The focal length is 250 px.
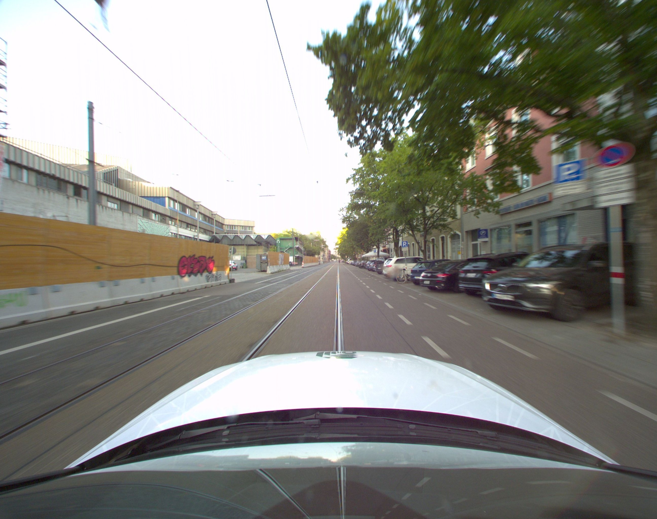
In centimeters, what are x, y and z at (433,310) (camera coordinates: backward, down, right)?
(-745, 156, 303)

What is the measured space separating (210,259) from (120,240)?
6.91 metres

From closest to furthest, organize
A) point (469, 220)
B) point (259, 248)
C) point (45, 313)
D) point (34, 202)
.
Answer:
point (45, 313) < point (469, 220) < point (34, 202) < point (259, 248)

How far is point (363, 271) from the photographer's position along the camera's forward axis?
33.1m

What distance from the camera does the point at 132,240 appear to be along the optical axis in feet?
34.3

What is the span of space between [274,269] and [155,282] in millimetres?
23976

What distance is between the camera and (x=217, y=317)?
22.4ft

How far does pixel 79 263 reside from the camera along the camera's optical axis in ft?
27.5

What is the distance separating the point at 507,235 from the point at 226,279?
1990cm

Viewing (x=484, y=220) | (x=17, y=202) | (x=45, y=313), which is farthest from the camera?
(x=17, y=202)

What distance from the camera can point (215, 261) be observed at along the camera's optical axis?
17.6m

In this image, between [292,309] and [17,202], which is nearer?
[292,309]

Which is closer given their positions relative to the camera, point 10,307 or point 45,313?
point 10,307

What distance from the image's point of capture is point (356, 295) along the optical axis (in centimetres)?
1056

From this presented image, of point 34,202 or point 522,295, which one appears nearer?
point 522,295

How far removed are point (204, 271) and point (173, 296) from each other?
3577 mm

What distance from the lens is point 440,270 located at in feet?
34.8

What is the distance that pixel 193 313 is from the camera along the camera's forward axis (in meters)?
7.50

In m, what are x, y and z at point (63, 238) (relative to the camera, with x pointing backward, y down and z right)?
(-7.86, -0.61, -8.63)

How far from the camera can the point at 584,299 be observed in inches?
208

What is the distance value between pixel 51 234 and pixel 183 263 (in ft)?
21.5

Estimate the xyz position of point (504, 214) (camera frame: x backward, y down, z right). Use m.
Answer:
(-15.43, -2.72, 10.77)

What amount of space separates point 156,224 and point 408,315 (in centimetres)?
4908
